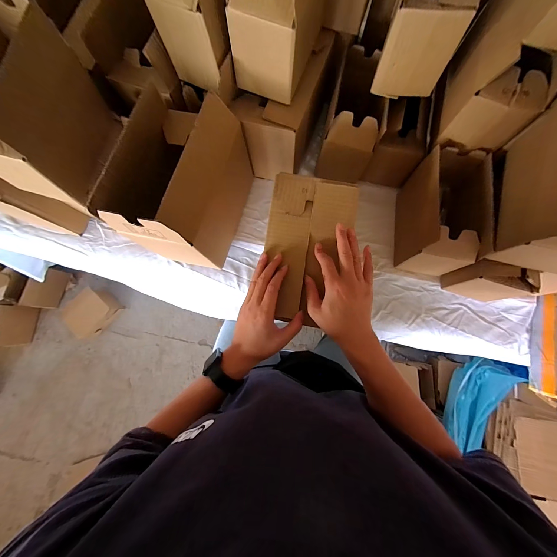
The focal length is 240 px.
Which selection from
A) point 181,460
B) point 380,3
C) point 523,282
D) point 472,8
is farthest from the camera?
point 380,3

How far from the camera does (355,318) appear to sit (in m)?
0.324

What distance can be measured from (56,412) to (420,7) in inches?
65.11

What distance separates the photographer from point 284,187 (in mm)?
382

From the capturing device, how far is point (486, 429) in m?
0.680

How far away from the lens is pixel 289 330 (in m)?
0.353

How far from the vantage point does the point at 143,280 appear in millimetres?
859

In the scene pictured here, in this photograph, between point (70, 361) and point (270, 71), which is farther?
point (70, 361)

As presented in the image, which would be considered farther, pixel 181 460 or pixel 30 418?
pixel 30 418

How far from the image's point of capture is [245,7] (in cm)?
30.9

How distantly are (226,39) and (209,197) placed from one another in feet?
0.730

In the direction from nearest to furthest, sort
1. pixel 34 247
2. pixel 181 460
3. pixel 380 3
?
pixel 181 460
pixel 380 3
pixel 34 247

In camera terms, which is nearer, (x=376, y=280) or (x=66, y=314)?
(x=376, y=280)

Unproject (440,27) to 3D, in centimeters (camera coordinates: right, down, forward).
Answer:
(20.9, -32.4, 31.5)

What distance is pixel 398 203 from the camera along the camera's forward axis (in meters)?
0.543

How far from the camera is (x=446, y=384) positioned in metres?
0.904

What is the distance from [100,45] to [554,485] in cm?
131.1

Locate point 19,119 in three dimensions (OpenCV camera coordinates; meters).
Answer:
(-0.304, -0.186, 0.285)

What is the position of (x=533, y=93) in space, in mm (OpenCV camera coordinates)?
(343, -249, 327)

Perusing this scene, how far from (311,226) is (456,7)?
1.028 ft

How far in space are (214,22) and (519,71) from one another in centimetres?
41.5

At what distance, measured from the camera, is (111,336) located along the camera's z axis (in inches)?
44.00

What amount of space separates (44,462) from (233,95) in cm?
157.5
